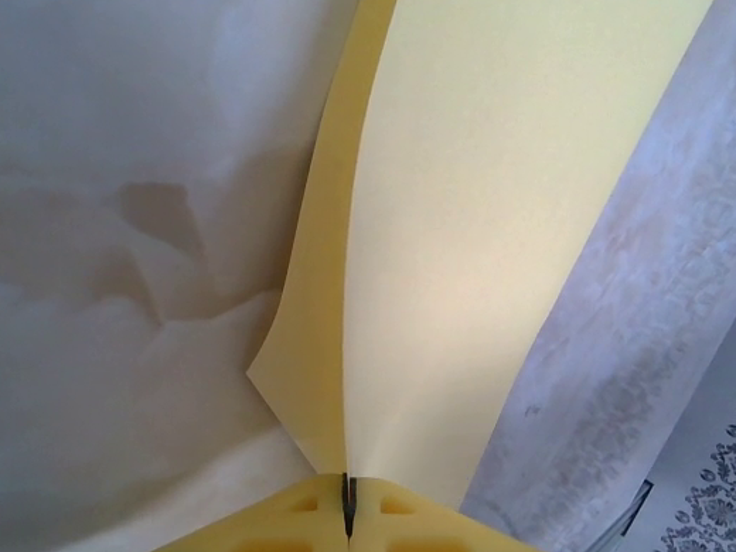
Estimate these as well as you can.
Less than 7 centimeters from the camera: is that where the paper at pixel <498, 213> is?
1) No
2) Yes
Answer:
1) No
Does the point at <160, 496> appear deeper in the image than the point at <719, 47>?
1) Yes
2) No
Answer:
2) No
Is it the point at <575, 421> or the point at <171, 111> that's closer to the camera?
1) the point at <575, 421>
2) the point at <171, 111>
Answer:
2) the point at <171, 111>
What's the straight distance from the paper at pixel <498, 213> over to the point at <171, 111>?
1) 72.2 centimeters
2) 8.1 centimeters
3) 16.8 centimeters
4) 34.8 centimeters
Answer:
2) 8.1 centimeters
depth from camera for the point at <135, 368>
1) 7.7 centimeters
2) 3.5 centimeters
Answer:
1) 7.7 centimeters
